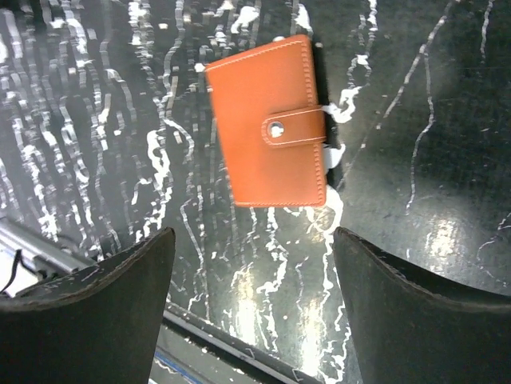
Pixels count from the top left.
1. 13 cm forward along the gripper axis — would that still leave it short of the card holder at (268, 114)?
no
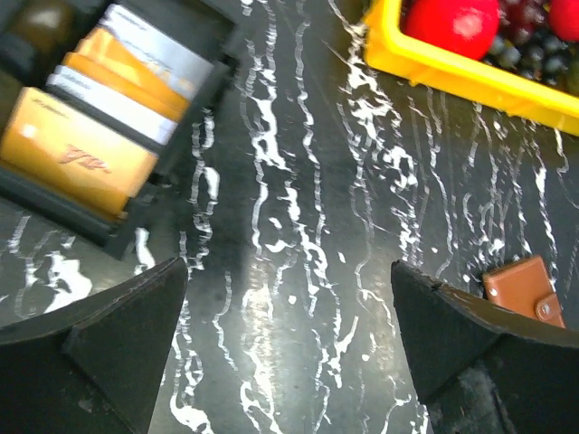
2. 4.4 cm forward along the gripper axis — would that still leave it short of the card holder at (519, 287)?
yes
